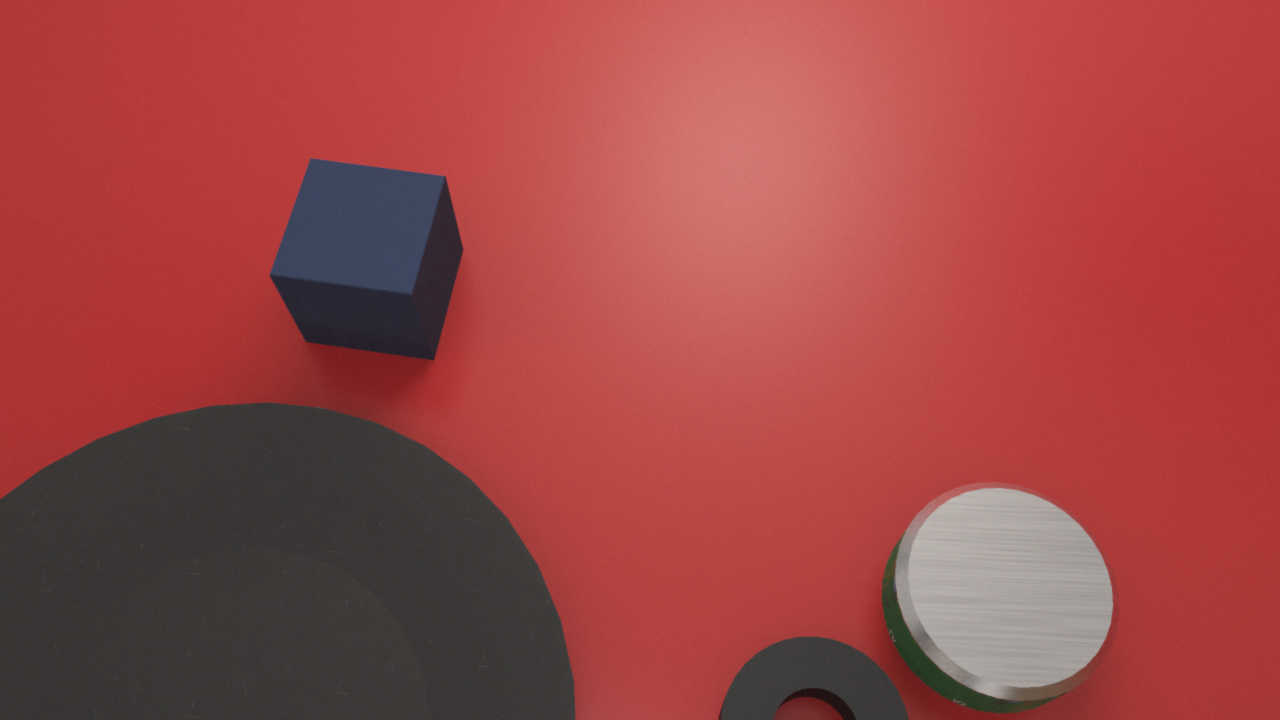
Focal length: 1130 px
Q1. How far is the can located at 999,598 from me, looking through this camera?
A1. About 0.427 m

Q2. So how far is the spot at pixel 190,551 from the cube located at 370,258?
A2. About 0.141 m

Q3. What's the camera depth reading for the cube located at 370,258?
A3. About 0.463 m

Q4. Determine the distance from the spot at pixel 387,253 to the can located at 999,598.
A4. About 0.276 m

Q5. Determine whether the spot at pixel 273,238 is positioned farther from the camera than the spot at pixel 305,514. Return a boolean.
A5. True

